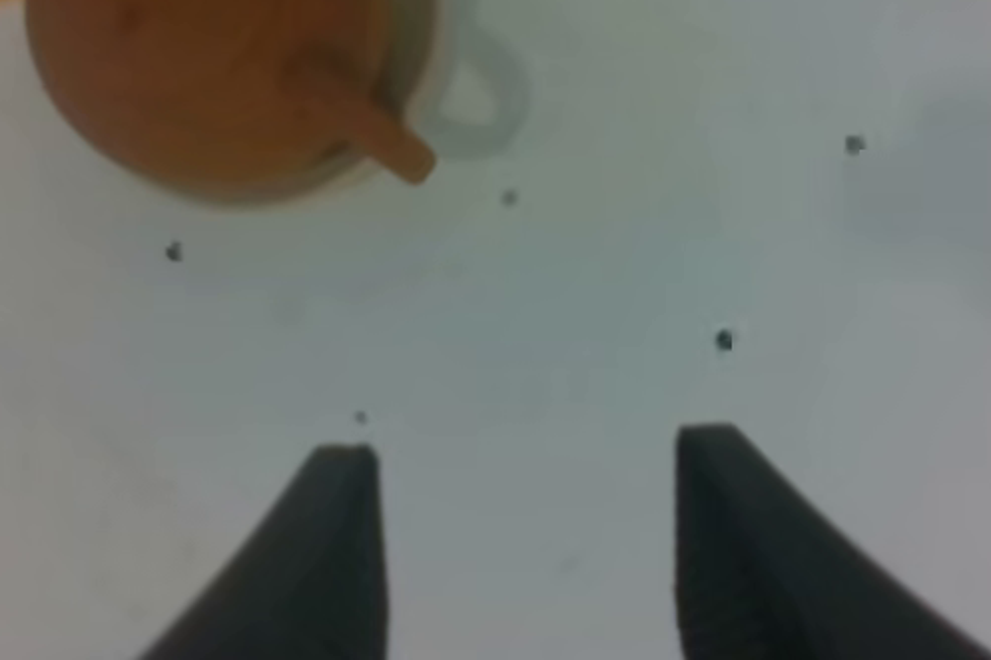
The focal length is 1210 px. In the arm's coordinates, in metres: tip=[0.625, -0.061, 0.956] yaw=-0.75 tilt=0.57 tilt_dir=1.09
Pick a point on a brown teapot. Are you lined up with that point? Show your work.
Brown teapot: pixel (212, 2)
Going straight down, the gripper lands at: (591, 409)
Gap right in the image ~ -0.081 m
Gap up in the image ~ 0.093 m
Image right, in the arm's axes = (cos(yaw), sin(yaw)) = (cos(-0.75), sin(-0.75)) = (0.732, -0.682)
Image up, in the arm's axes = (-sin(yaw), cos(yaw)) = (0.682, 0.732)
Move = gap right * image right + gap up * image up = -0.081 * (0.732, -0.682) + 0.093 * (0.682, 0.732) = (0.004, 0.123) m
Target = tip + move = (0.625, -0.061) + (0.004, 0.123) = (0.629, 0.062) m
Length of the move = sqrt(0.004**2 + 0.123**2) = 0.123 m
Lined up (within 0.02 m)? 0.123 >= 0.02, so no
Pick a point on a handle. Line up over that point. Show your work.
Handle: pixel (314, 80)
Going straight down, the gripper lands at: (591, 409)
Gap right in the image ~ -0.060 m
Gap up in the image ~ 0.077 m
Image right, in the arm's axes = (cos(yaw), sin(yaw)) = (cos(-0.75), sin(-0.75)) = (0.732, -0.682)
Image up, in the arm's axes = (-sin(yaw), cos(yaw)) = (0.682, 0.732)
Move = gap right * image right + gap up * image up = -0.060 * (0.732, -0.682) + 0.077 * (0.682, 0.732) = (0.009, 0.097) m
Target = tip + move = (0.625, -0.061) + (0.009, 0.097) = (0.634, 0.036) m
Length of the move = sqrt(0.009**2 + 0.097**2) = 0.097 m
Lined up already (within 0.02 m)? 0.097 >= 0.02, so no
